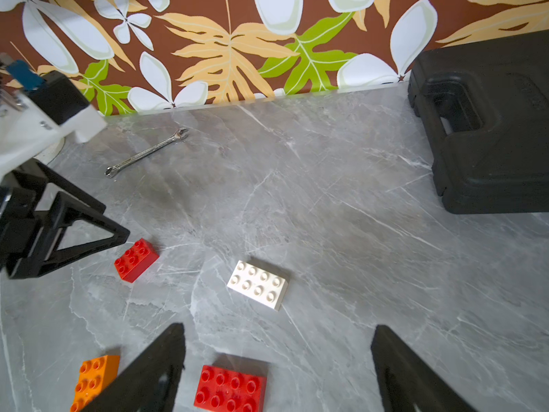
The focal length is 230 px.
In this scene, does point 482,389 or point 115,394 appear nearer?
point 115,394

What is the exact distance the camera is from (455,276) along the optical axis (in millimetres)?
242

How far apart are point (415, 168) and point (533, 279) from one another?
0.528 ft

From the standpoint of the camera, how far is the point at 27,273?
0.19m

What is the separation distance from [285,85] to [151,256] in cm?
39.2

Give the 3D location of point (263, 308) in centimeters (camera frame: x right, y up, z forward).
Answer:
(-1.3, -11.2, 27.1)

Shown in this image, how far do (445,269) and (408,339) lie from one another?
0.08 m

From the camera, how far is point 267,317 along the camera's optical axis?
265mm

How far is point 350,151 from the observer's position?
1.175ft

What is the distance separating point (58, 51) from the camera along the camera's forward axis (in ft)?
1.66

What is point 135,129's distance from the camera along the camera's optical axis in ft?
1.74

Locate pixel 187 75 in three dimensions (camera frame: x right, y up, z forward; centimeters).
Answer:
(-18.8, 26.3, 50.3)

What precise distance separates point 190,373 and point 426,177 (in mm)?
364

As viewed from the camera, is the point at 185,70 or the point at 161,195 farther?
the point at 185,70

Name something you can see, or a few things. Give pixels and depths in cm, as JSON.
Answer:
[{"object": "white brick", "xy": [257, 289], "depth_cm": 26.2}]

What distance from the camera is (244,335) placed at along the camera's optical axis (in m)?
0.26

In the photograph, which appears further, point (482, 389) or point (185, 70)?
point (185, 70)

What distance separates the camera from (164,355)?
0.08 m
